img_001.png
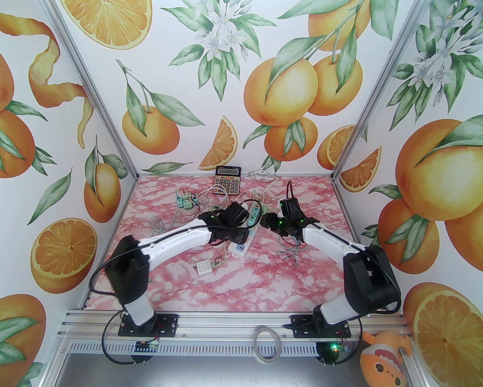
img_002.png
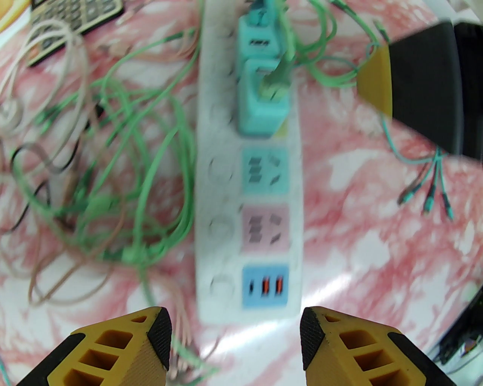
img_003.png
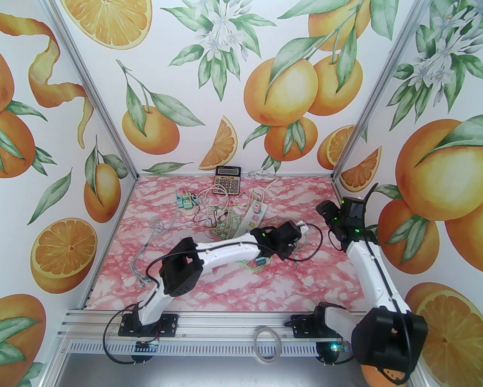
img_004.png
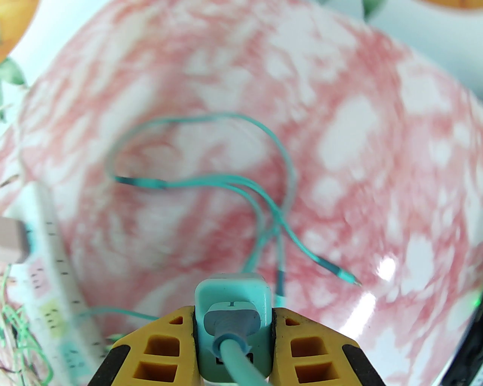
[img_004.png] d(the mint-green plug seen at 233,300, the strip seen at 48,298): 202 mm
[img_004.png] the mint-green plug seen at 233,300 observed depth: 78 mm
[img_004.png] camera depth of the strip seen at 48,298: 168 mm
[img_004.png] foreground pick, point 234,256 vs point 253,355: point 253,355
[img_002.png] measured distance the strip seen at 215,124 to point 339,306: 194 mm
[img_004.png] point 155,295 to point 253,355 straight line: 141 mm
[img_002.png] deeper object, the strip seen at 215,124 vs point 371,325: the strip seen at 215,124
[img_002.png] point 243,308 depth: 171 mm
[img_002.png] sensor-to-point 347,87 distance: 221 mm
